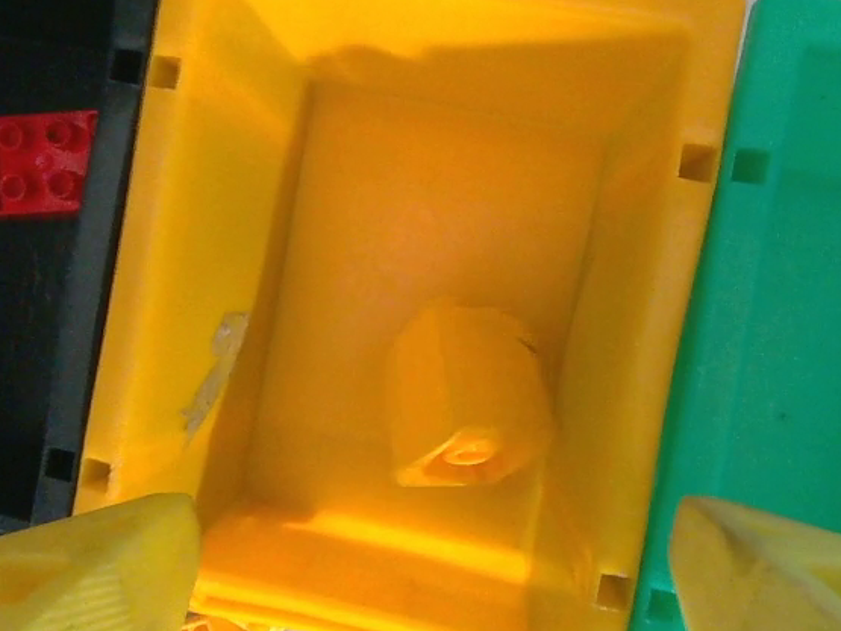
Operator: Measure the sideways offset of the red block from the jaws.
Robot: left: 133 mm
Operator: Tell me whether the red block is above or below the gripper axis in the wrist view, and how far.
Robot: up: 29 mm
Operator: lateral offset of the yellow bin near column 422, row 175 from the gripper fingers?
Robot: left: 4 mm
